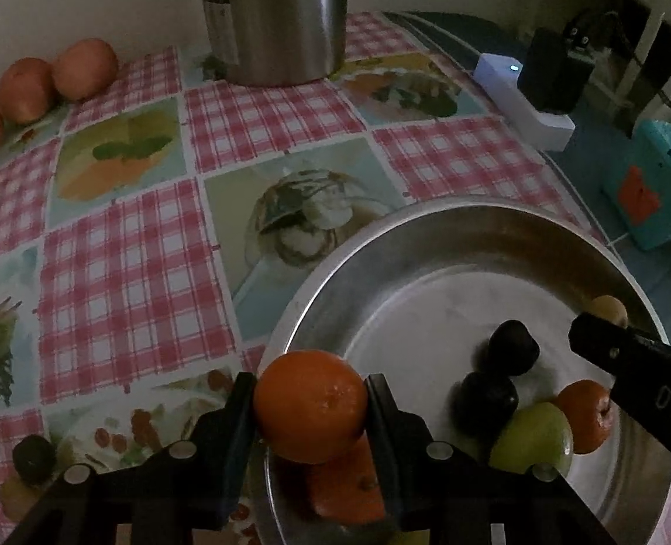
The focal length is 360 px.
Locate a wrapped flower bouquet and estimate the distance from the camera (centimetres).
No wrapped flower bouquet in this image

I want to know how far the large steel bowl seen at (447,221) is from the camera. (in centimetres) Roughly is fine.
Approximately 18 cm

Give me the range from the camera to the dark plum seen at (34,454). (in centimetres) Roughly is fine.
Approximately 11 cm

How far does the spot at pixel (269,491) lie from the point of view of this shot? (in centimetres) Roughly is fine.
Approximately 11 cm

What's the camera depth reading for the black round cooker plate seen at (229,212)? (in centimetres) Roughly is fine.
Not in view

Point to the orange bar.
Not in view

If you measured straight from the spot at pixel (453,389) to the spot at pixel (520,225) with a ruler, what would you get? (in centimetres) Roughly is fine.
Approximately 10 cm

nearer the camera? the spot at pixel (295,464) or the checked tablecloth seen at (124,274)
The spot at pixel (295,464)

